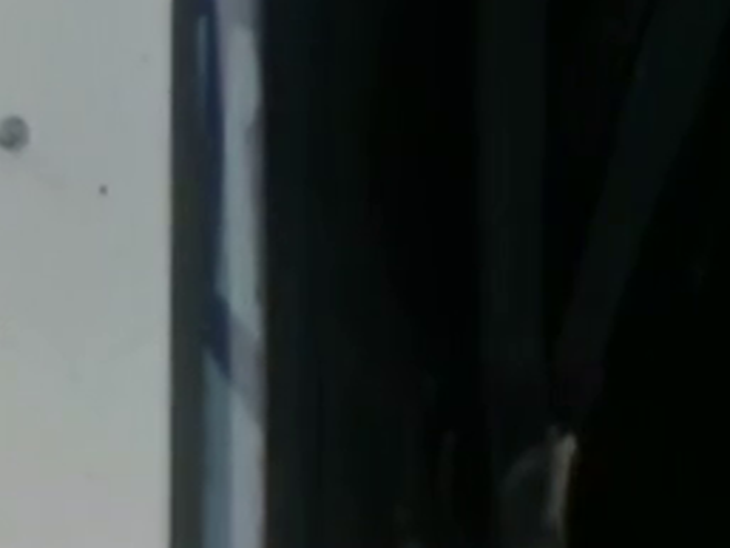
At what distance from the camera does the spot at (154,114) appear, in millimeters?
The depth is 168 millimeters.
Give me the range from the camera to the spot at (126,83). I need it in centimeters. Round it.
17 centimeters from the camera.
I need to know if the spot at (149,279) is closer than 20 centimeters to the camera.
Yep.
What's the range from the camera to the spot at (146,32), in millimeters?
I'd estimate 166 millimeters.
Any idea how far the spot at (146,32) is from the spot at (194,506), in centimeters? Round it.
It comes to 5 centimeters.
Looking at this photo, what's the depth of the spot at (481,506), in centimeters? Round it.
That's 16 centimeters.
